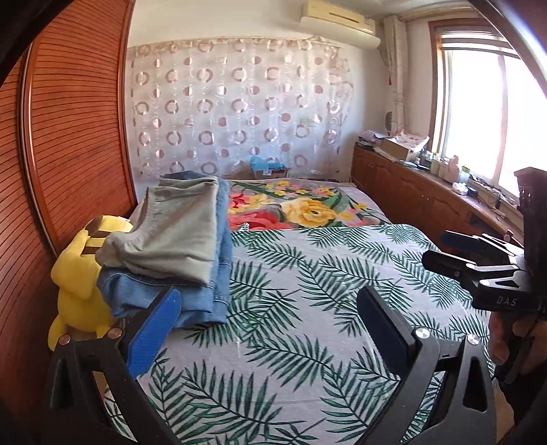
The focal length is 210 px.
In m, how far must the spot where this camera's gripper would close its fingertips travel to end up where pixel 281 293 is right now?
0.190

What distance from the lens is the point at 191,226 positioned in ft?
0.884

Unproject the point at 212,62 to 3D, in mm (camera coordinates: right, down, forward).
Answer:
(-503, -1527, 1432)

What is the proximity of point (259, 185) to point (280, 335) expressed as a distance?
122.2cm

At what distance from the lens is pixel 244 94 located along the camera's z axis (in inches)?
65.77

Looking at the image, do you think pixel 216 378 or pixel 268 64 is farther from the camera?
pixel 268 64

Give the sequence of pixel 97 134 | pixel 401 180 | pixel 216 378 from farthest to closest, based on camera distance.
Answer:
1. pixel 401 180
2. pixel 97 134
3. pixel 216 378

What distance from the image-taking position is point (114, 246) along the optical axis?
0.205 m

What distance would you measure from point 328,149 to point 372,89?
0.914m

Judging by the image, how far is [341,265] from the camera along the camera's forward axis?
367 mm

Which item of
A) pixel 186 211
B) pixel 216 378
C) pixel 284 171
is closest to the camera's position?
pixel 216 378

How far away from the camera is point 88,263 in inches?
14.49

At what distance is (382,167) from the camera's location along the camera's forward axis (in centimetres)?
171.3

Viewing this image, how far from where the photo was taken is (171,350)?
0.216 meters

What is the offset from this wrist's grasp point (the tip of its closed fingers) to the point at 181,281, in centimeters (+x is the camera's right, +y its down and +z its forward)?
(-10.0, 2.4, 9.7)

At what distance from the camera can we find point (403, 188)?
148.6cm

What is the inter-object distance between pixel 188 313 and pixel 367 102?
2.496 meters

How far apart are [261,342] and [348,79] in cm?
238.2

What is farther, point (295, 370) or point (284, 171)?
point (284, 171)

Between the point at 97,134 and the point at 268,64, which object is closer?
the point at 97,134

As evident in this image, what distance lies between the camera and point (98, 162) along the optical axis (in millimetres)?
681

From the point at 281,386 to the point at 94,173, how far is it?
98.6 centimetres

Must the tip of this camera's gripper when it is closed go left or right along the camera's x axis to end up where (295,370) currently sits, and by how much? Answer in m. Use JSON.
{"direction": "right", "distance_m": 0.032}

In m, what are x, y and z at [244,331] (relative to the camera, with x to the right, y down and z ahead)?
(-0.030, 0.130, 0.252)

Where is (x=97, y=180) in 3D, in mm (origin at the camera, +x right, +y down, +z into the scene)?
(-749, -220, 691)

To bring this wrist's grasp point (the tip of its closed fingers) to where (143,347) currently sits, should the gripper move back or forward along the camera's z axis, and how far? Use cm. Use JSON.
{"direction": "back", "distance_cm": 6.6}

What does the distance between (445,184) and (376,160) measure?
0.770m
